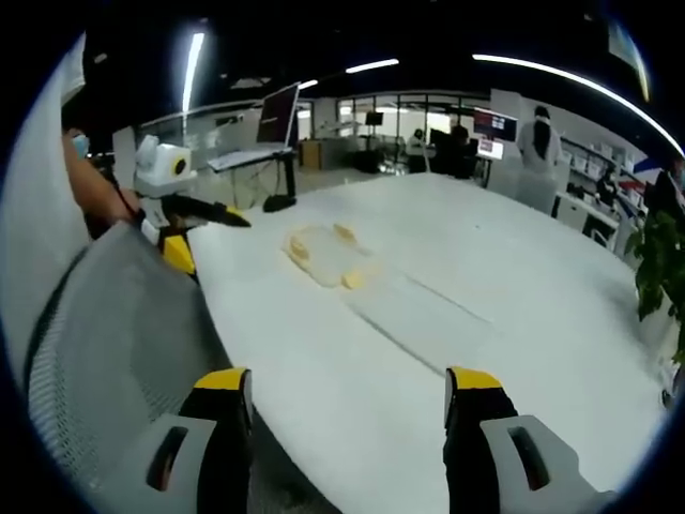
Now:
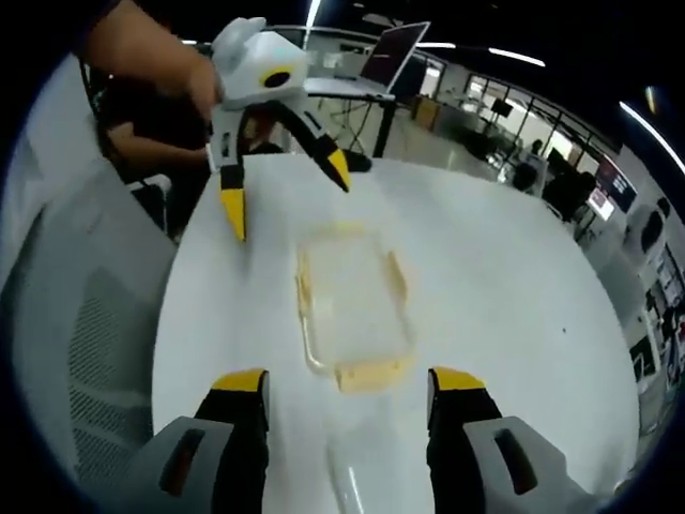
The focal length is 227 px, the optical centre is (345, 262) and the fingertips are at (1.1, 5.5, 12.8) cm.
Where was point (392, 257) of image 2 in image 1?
[340, 227]
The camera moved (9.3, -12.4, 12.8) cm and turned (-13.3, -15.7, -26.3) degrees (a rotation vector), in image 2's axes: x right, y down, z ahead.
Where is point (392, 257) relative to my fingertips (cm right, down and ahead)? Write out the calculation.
In image 1: (340, 227)
Lens distortion: small
Corrected for the turn = (340, 227) rotated by (13.3, 15.7, 26.3) degrees = (434, 186)
Disparity in y = 186 - 257 = -71 px
Pixels from centre = 186 - 262 = -76 px
Depth = (focal length · move down - pixels from centre · move ahead) / disparity = (227 · (-12.4) - (-76) · 12.8) / (-71) = (-2814.8 - (-972.8)) / (-71) = -1842 / (-71) = 25.9 cm
Right of the camera = (x - centre x) · depth / focal length = (392 - 345) · 25.9 / 227 = 5.4 cm
Down from the camera = (y - centre y) · depth / focal length = (257 - 262) · 25.9 / 227 = -0.6 cm
From the fingertips = (right, down, depth) - fingertips = (5.4, -0.6, 25.9) - (1.1, 5.5, 12.8) = (4.3, -6.1, 13.1) cm
Between the fingers? no
